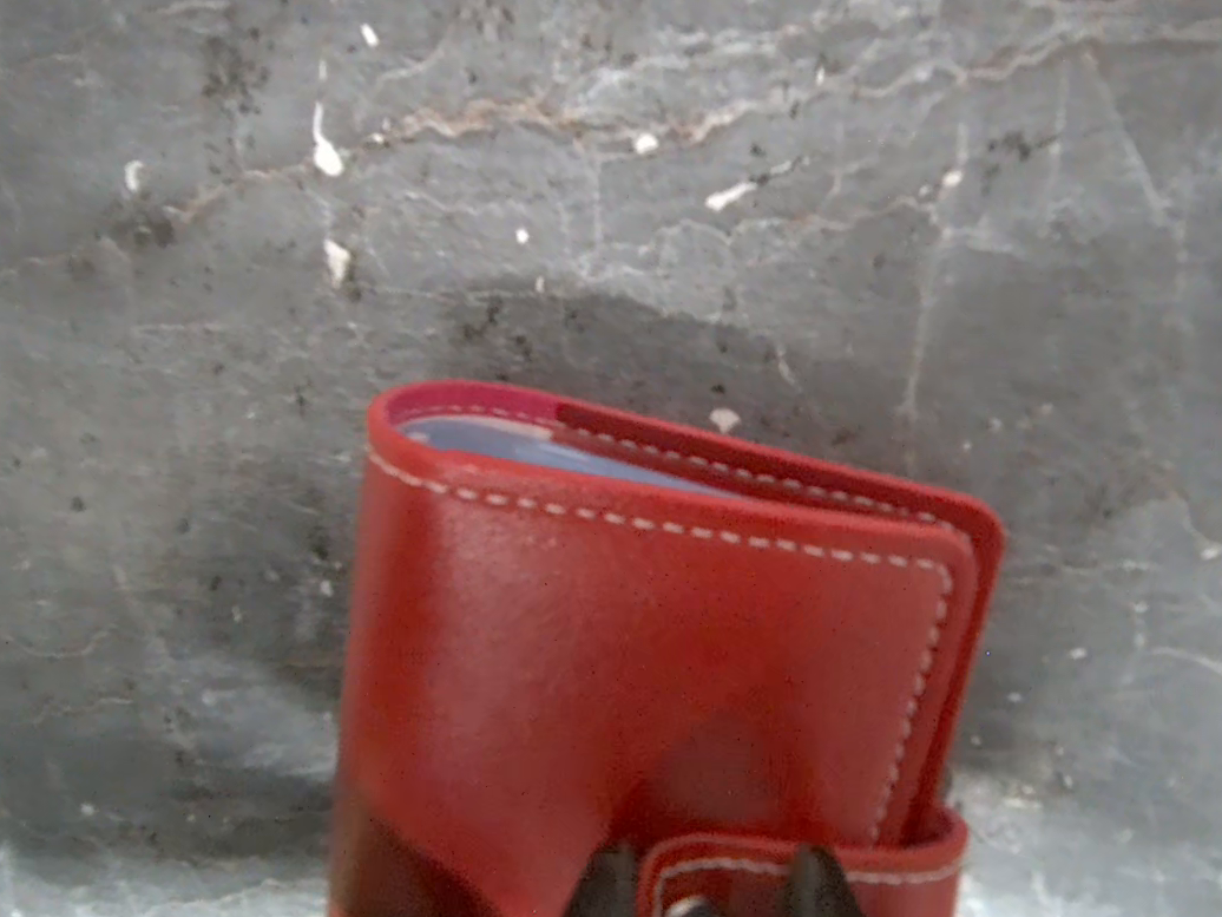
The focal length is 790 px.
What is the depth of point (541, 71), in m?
0.097
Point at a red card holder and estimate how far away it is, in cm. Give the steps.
Position in the image: (667, 668)
Opposite edges: (343, 732), (942, 805)
Size in pixels = √((942 − 343)² + (805 − 732)²) = 603 px
Real size ≈ 7.3 cm
Distance = focal length × real size / size in pixels = 790 × 7.3 / 603 = 9.6 cm
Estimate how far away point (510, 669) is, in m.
0.088
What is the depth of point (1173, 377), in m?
0.094
